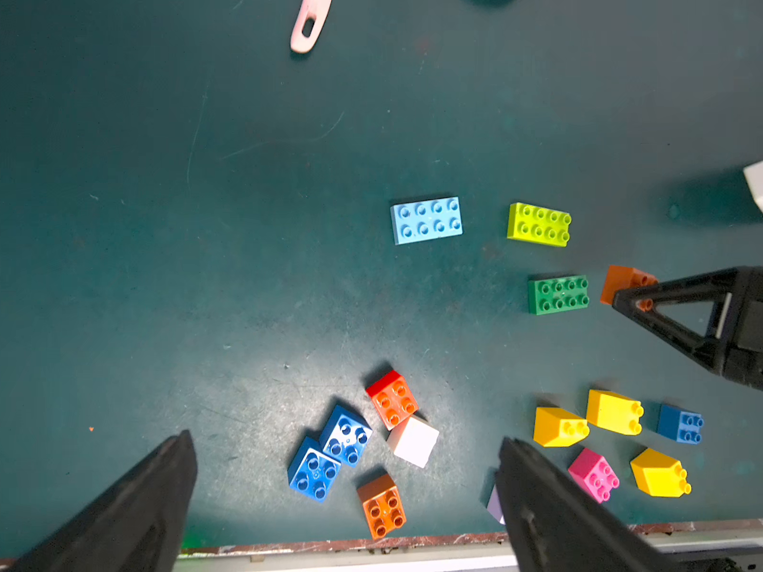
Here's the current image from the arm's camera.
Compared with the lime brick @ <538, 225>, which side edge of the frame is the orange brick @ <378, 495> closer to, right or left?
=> Left
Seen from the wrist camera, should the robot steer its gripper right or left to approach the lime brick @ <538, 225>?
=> Right
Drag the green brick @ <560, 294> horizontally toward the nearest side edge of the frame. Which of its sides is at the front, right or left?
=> Right
